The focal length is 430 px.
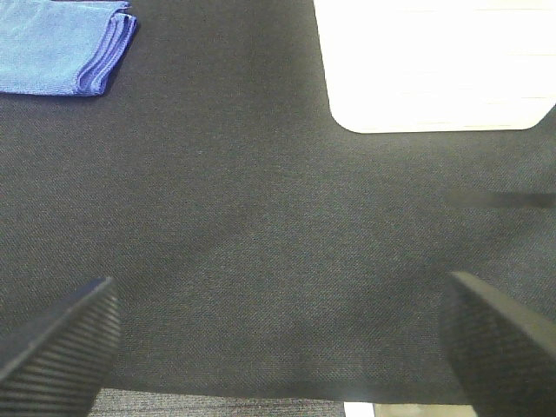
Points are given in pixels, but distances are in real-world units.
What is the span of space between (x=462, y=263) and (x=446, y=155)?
0.114 meters

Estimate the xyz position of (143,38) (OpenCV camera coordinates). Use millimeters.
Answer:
(-158, -183, 516)

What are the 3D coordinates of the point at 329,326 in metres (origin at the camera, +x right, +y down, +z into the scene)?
(0.040, 0.102, 0.335)

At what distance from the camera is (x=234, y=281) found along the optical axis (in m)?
0.354

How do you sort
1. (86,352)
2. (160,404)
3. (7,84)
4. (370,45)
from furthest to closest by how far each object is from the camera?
1. (7,84)
2. (370,45)
3. (160,404)
4. (86,352)

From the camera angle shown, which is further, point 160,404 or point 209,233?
point 209,233

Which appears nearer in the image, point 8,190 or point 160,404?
point 160,404

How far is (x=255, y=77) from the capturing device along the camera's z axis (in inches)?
18.99

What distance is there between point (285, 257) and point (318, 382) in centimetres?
9.9

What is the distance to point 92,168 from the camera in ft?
1.358

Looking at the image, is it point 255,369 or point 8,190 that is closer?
point 255,369

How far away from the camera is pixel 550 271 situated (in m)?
0.361

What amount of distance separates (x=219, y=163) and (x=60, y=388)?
1.119 feet

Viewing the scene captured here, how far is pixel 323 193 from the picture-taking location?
401 mm

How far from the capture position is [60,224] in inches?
15.00

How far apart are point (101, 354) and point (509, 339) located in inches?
3.40

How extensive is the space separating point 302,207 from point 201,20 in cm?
29.1

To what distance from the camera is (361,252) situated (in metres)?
0.369

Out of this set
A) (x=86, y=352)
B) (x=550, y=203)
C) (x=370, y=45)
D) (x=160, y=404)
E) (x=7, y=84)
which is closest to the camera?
(x=86, y=352)

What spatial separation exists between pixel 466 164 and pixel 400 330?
0.180m

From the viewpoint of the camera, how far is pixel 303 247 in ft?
1.218

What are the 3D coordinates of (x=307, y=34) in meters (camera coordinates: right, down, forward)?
(0.035, -0.191, 0.523)

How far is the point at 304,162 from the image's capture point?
16.55 inches
